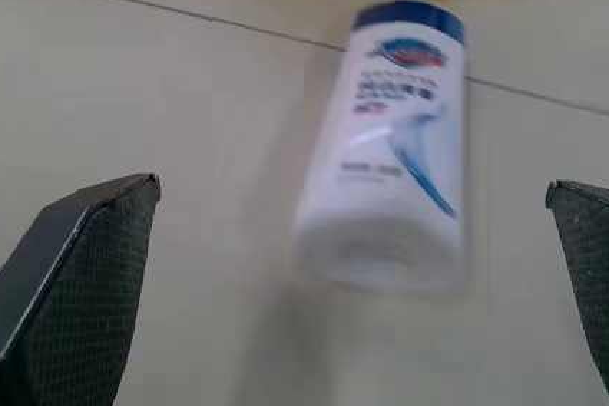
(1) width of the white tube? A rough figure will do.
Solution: 49 millimetres
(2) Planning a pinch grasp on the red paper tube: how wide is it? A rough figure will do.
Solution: Red paper tube not visible
